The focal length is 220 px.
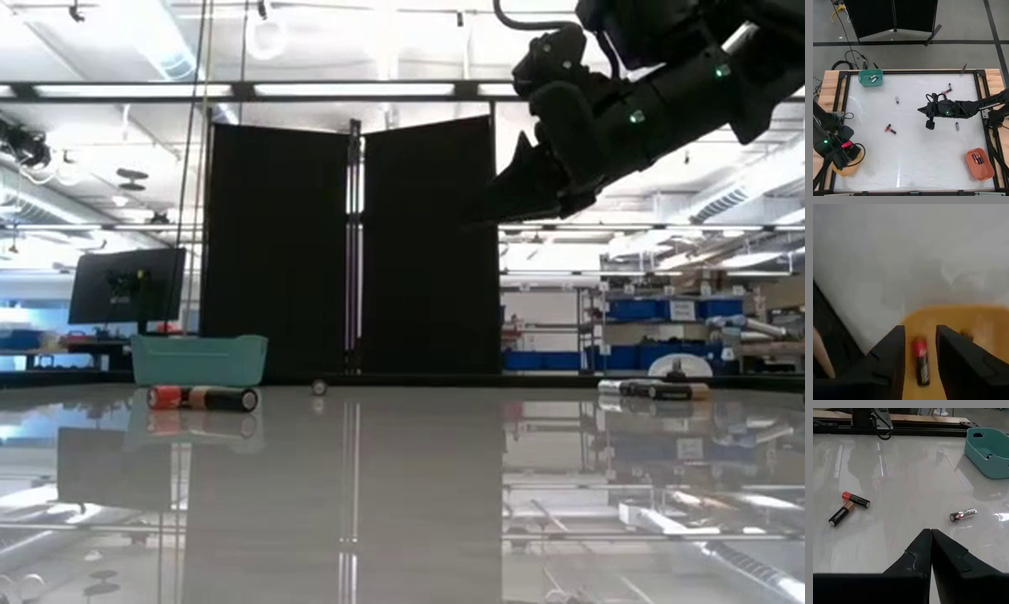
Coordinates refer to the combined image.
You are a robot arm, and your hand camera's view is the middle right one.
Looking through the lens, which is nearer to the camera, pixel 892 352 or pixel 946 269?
pixel 892 352

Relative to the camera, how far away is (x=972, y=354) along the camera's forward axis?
7.5 centimetres

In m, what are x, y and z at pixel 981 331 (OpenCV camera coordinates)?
(0.073, 0.030, 0.227)

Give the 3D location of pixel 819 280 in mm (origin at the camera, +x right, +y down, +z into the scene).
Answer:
(-101, -24, 230)

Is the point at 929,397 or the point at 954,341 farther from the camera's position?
the point at 929,397

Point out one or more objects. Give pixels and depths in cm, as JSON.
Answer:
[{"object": "yellow tray", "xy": [984, 332], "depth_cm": 22.7}, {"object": "red-and-black battery", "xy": [920, 361], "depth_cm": 21.8}]

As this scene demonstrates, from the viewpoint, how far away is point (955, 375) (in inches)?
3.12

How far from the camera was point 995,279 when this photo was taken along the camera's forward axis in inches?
8.99

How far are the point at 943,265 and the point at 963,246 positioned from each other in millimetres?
28

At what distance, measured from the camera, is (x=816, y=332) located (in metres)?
0.22

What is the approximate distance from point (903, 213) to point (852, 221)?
0.05 meters

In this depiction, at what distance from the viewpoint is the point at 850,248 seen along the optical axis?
8.83 inches

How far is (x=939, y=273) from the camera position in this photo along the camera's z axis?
22.8cm

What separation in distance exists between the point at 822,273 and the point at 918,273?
105 millimetres

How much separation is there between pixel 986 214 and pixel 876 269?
0.13 m

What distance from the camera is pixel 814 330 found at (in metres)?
0.22

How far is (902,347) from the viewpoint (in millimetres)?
86
